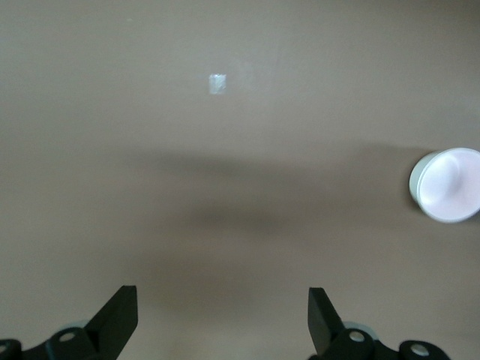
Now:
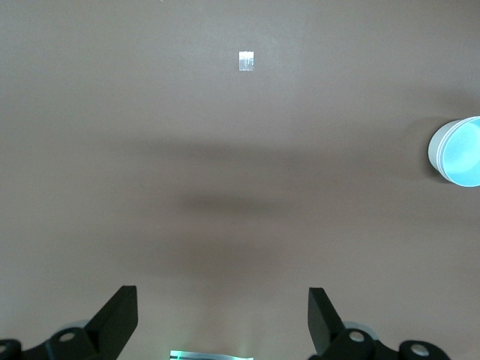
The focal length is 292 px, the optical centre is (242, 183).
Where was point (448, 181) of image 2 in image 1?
[431, 214]
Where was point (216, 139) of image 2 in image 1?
[185, 164]
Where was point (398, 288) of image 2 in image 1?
[381, 327]
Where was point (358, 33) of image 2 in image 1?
[333, 59]
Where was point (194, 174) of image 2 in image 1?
[162, 199]
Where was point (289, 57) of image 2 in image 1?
[262, 81]
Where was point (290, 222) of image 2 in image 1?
[264, 253]
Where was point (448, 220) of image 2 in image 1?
[433, 255]
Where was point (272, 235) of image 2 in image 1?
[244, 266]
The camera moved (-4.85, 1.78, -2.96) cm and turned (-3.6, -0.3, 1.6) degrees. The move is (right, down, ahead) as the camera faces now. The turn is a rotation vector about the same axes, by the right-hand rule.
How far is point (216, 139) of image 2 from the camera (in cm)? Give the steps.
Same point in image 1: (185, 164)
Lens distortion: small
With the camera's turn undone = (185, 164) rotated by (3.6, 0.3, -1.6) degrees = (185, 147)
Parallax in x = 185 - 216 = -31 px
Pixels from centre = 185 - 242 = -57 px
Depth = (focal length · move right - pixels from centre · move ahead) / parallax = (292 · (-4.85) - (-57) · (-2.96)) / (-31) = (-1416.2 - 168.72) / (-31) = -1584.92 / (-31) = 51.1 cm
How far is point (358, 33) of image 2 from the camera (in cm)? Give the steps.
Same point in image 1: (333, 59)
Lens distortion: small
With the camera's turn undone = (333, 59) rotated by (3.6, 0.3, -1.6) degrees = (334, 34)
Parallax in x = 334 - 358 = -24 px
Pixels from centre = 334 - 242 = 92 px
Depth = (focal length · move right - pixels from centre · move ahead) / parallax = (292 · (-4.85) - 92 · (-2.96)) / (-24) = (-1416.2 - (-272.32)) / (-24) = -1143.88 / (-24) = 47.7 cm
